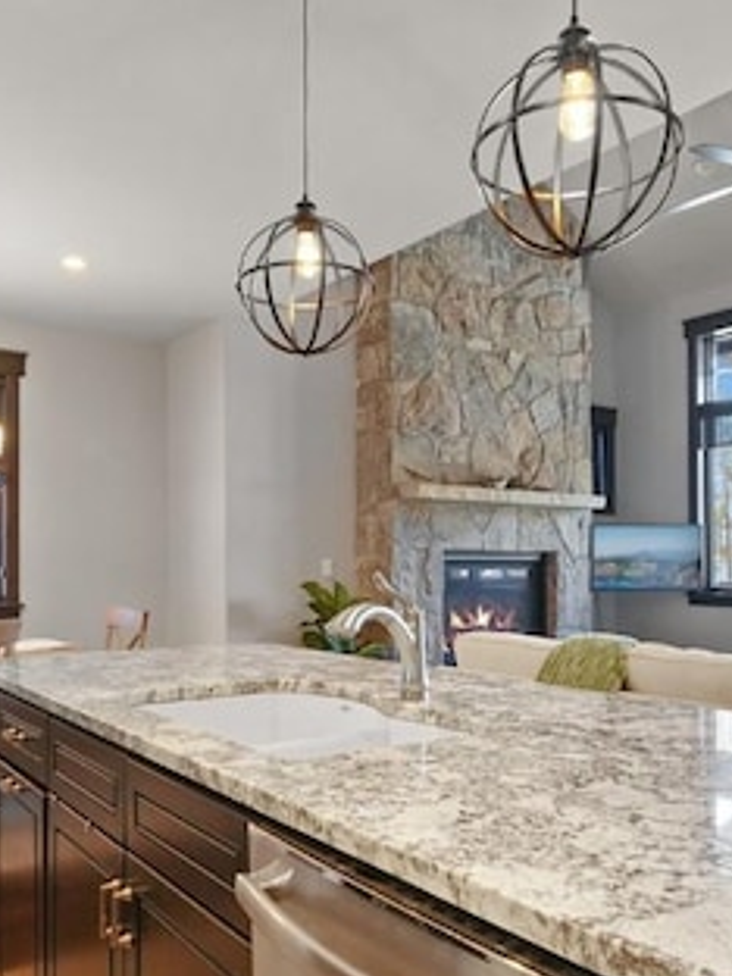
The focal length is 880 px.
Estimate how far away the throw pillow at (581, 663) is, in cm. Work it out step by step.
Edge pixels: (537, 671), (628, 677)
True size ≈ 34.1 cm
Apparent size = √((628 − 537)² + (677 − 671)²) = 91 px
Depth = focal length × true size / apparent size = 880 × 34.1 / 91 = 329.8 cm
